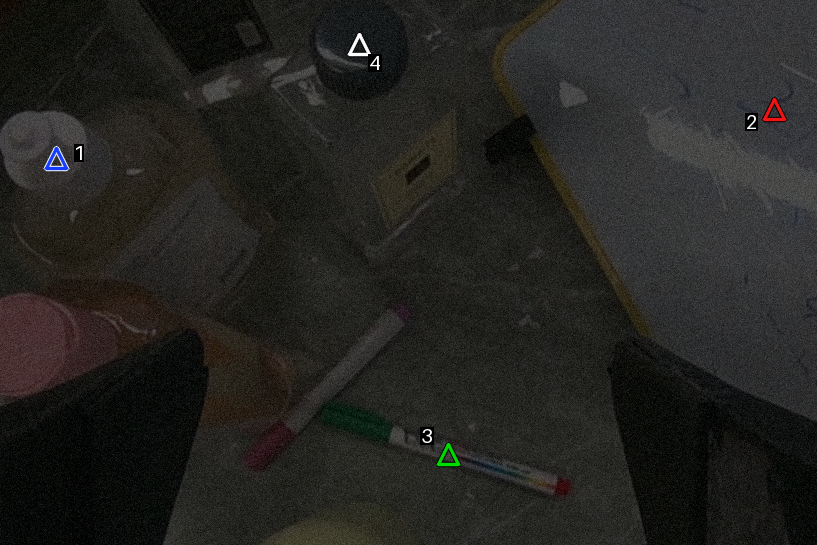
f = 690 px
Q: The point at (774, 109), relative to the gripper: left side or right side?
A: Right.
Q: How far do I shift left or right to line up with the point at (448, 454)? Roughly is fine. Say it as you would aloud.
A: Right one centimetre.
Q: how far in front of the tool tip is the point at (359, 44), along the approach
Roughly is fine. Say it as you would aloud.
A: Thirteen centimetres.
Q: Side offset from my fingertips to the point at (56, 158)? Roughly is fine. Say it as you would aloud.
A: Left thirteen centimetres.
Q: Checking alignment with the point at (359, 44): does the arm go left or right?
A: Left.
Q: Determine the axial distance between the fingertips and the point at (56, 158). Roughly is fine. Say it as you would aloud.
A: Nine centimetres.
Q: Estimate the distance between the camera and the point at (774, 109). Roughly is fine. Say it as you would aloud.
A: Thirty-three centimetres.
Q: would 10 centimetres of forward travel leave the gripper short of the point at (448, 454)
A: No.
